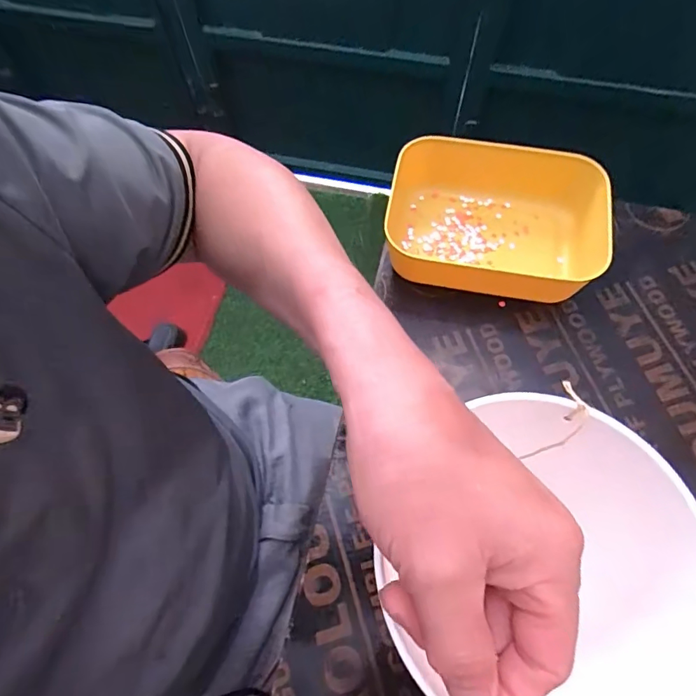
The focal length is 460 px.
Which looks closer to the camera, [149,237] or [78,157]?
[78,157]

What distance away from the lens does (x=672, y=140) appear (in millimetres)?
1230

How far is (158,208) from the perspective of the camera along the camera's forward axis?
28.7 cm

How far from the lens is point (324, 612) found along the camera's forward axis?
335 mm

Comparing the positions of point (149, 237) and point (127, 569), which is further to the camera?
point (127, 569)

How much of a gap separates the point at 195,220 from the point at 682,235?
18.40 inches

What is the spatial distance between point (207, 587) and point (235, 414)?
214mm

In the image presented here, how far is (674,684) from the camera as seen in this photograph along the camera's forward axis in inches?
8.13

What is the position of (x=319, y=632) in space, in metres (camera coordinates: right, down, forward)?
(-0.021, 0.205, 0.330)

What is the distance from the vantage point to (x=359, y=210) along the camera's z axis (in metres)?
1.61

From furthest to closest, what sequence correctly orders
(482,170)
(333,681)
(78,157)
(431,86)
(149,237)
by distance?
(431,86) → (482,170) → (333,681) → (149,237) → (78,157)

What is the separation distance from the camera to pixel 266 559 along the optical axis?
0.51 metres

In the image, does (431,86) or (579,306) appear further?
(431,86)

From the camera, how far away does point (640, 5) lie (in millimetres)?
998

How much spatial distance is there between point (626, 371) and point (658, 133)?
1174 mm

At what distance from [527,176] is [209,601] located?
49.5 cm

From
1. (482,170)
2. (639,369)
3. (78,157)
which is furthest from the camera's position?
(482,170)

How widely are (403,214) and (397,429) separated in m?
0.36

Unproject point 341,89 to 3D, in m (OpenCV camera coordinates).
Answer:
(-0.018, -0.690, 1.227)

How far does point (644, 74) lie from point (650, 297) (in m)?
1.04

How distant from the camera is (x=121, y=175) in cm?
26.7

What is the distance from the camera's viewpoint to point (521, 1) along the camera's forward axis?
0.96 meters

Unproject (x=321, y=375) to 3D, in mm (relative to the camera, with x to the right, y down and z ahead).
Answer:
(-72, 74, 1253)
